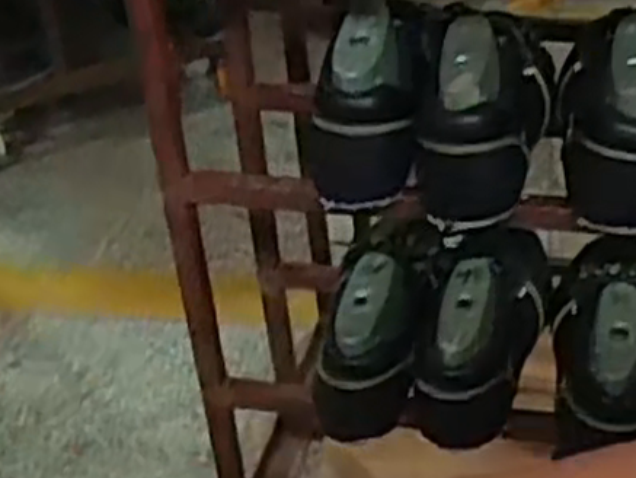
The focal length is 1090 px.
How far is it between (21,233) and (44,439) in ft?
1.561

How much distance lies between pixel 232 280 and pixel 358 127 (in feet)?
3.142

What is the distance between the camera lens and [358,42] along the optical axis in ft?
2.539

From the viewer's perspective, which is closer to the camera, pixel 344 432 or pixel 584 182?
pixel 584 182

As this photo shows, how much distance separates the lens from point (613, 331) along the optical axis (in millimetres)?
819

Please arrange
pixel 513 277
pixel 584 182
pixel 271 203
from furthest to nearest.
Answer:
pixel 513 277 → pixel 271 203 → pixel 584 182

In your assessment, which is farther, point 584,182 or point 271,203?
point 271,203

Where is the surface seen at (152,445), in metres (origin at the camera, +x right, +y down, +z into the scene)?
(-0.206, 0.259, 1.414)

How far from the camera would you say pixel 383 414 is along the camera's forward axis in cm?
90.2

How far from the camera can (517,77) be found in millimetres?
858

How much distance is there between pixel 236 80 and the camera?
998mm

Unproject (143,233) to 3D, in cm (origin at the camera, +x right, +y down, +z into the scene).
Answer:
(-26.4, -0.9, 170.9)

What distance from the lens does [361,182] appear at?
0.783 m

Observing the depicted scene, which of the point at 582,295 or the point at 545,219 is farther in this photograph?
the point at 582,295

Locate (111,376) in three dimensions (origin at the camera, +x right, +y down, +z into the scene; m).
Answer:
(-0.269, 0.180, 1.478)

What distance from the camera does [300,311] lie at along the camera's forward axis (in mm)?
1453

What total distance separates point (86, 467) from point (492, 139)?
0.860 metres

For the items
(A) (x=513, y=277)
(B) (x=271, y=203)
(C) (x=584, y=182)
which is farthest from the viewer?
(A) (x=513, y=277)

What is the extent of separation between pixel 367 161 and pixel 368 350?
0.176 metres

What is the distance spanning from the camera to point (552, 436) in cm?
92.1

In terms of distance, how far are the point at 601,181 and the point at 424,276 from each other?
250 mm

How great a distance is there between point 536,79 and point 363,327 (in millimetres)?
237

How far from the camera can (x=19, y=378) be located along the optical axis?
5.044 feet
